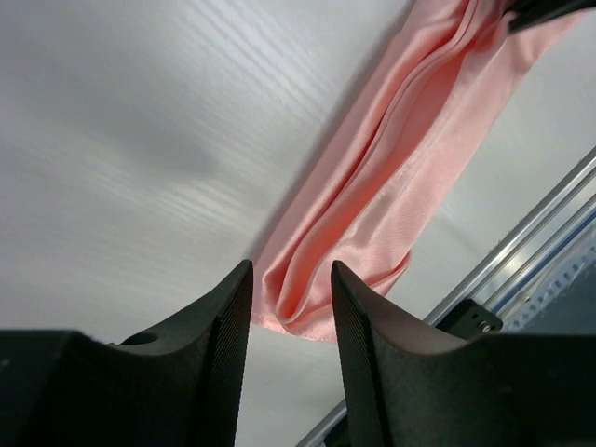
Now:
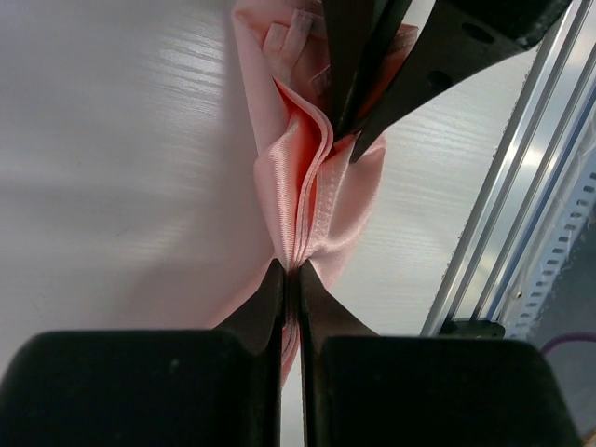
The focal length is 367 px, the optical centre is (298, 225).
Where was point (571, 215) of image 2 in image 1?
[591, 249]
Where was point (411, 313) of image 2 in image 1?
[452, 273]
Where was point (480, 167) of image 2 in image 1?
[567, 165]
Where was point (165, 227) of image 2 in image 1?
[351, 62]
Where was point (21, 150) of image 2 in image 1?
out of view
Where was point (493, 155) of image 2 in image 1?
[579, 160]
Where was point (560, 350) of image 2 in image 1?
hidden
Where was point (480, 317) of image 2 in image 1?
[489, 306]
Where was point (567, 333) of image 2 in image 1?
hidden
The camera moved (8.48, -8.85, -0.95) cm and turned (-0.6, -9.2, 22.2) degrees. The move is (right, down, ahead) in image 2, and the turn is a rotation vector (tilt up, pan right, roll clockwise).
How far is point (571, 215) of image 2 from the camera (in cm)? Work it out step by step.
Same point in image 1: (591, 249)
Lens distortion: small
Without the rotation = (591, 249) rotated by (0.6, 9.2, -22.2) degrees = (685, 106)
Disparity in x = 685 - 571 = 114 px
Pixels from centre = 685 - 298 = 387 px
Depth = (focal length * move right - pixels from centre * move ahead) / disparity = (367 * 8.48 - 387 * (-0.95)) / 114 = (3112.16 - (-367.65)) / 114 = 3479.81 / 114 = 30.5 cm
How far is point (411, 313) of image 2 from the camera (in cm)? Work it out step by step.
Same point in image 1: (452, 273)
Lens distortion: small
Without the rotation = (452, 273) rotated by (0.6, 9.2, -22.2) degrees = (532, 194)
Disparity in x = 532 - 411 = 121 px
Pixels from centre = 532 - 298 = 234 px
Depth = (focal length * move right - pixels from centre * move ahead) / disparity = (367 * 8.48 - 234 * (-0.95)) / 121 = (3112.16 - (-222.3)) / 121 = 3334.46 / 121 = 27.6 cm
